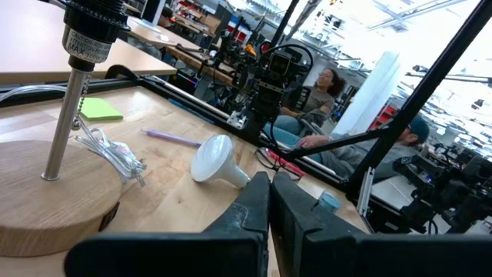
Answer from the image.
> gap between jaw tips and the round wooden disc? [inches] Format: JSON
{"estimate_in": 8.7}
